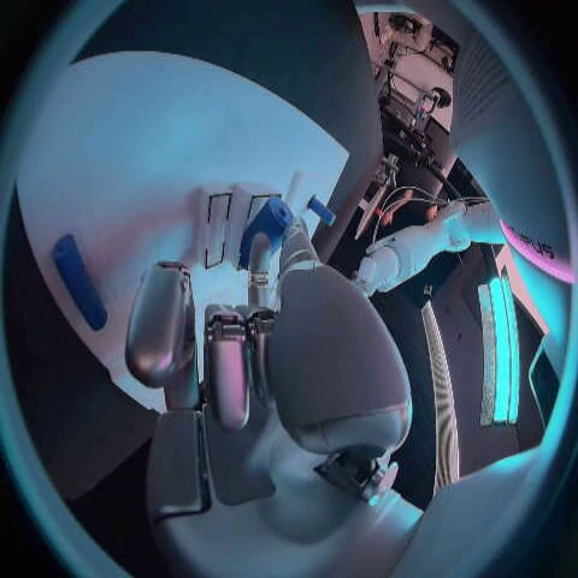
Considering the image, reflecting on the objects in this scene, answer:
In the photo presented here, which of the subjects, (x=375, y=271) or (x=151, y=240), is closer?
(x=151, y=240)

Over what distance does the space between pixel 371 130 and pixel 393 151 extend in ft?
1.10

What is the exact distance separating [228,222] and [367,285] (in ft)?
1.11

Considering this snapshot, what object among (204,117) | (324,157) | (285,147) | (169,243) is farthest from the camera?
(324,157)

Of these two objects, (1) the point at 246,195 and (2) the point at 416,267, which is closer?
(1) the point at 246,195

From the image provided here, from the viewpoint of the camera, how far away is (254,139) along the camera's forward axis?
0.11 metres

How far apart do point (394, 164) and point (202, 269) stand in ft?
4.51

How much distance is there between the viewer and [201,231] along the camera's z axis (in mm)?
114

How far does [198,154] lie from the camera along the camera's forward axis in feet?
0.27

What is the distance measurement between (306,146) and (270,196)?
0.272ft

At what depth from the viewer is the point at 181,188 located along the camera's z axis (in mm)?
86

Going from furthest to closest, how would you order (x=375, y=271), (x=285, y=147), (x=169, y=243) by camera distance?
(x=375, y=271)
(x=285, y=147)
(x=169, y=243)

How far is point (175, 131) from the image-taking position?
6.2 centimetres

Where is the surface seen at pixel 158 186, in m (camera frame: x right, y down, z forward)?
(-0.077, -0.049, 0.072)

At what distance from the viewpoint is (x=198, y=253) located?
129 mm

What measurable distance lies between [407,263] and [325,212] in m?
0.31

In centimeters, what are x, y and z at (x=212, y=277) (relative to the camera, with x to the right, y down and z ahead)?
(-7.9, -0.8, 16.5)

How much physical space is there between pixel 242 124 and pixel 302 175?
0.368 feet

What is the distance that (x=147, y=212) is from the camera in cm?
7.5

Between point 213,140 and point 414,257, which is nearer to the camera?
point 213,140

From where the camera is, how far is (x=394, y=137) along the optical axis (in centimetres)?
41.8

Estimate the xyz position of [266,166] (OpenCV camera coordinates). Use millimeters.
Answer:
(-18, -91, 136)

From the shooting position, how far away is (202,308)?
0.586ft
